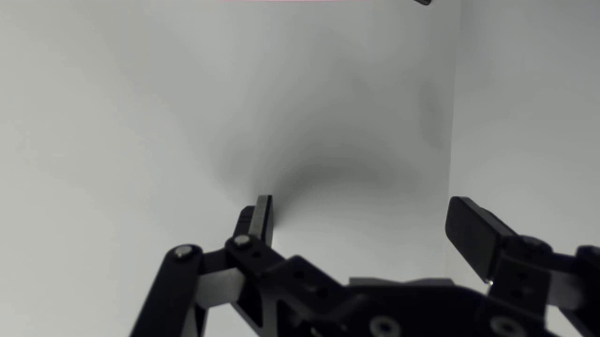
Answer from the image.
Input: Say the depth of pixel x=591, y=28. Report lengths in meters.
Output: 0.55
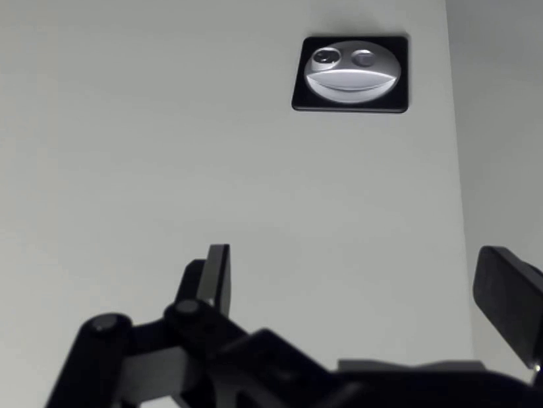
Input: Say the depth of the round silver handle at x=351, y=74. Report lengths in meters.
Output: 0.36
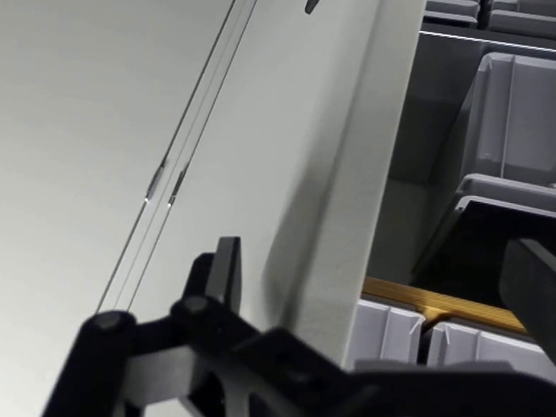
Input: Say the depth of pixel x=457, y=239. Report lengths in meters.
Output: 0.91
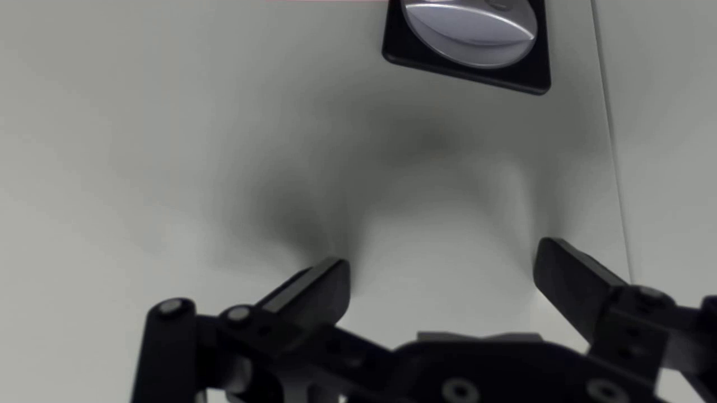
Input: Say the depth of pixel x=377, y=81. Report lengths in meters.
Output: 0.19
